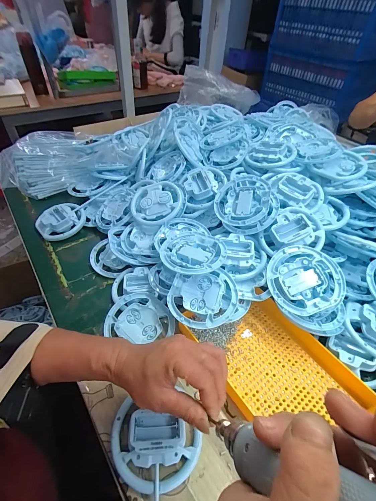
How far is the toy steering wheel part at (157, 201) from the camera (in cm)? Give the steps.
Opposite edges: (130, 204), (184, 204)
True span ≈ 10.9 cm
Span in the image = 184 - 130 = 54 px
Focal length ≈ 250 px
Depth = focal length × true span / span in the image = 250 × 10.9 / 54 = 50.5 cm
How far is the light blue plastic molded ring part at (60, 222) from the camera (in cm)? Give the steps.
Opposite edges: (35, 222), (85, 222)
True span ≈ 10.9 cm
Span in the image = 85 - 35 = 50 px
Depth = focal length × true span / span in the image = 250 × 10.9 / 50 = 54.5 cm
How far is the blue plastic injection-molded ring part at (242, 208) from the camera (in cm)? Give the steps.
Opposite edges: (213, 205), (279, 205)
True span ≈ 12.1 cm
Span in the image = 279 - 213 = 66 px
Depth = focal length × true span / span in the image = 250 × 12.1 / 66 = 45.8 cm
